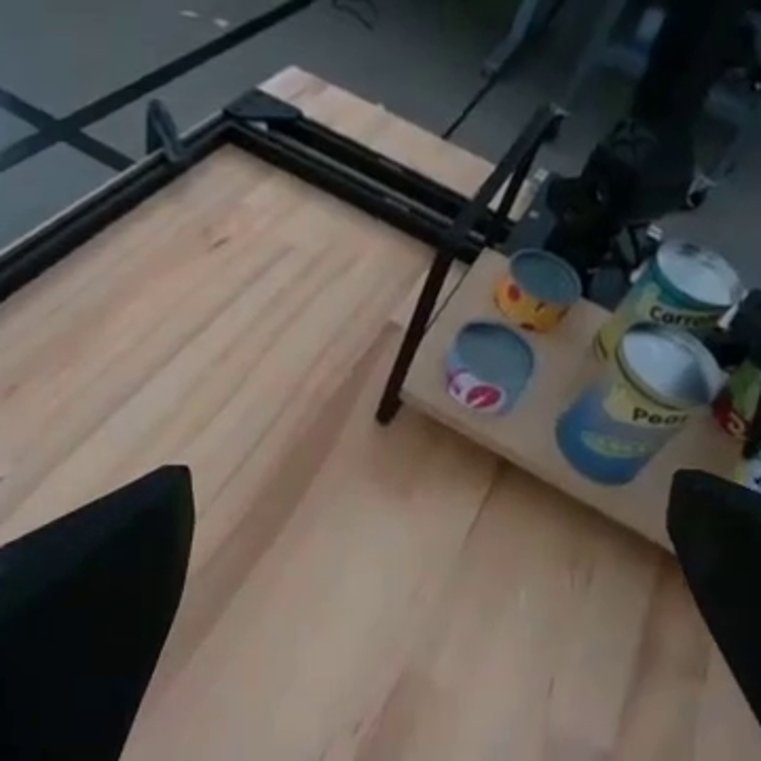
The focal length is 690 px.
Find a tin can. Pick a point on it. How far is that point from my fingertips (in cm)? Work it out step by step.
Where the fingertips would meet: at (446, 506), depth ≈ 11.0 cm
Tin can: at (489, 360), depth ≈ 48.9 cm
Ahead = object depth − fingertip depth = 48.9 − 11.0 = 37.9 cm
Right of the fingertips ≈ 6.6 cm
Down from the fingertips ≈ -3.8 cm
Distance = √(ahead² + right² + down²) = √(37.9² + 6.6² + (-3.8)²) = 38.7 cm
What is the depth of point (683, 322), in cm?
48.8
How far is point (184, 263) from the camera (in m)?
0.582
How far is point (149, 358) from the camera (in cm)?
51.3
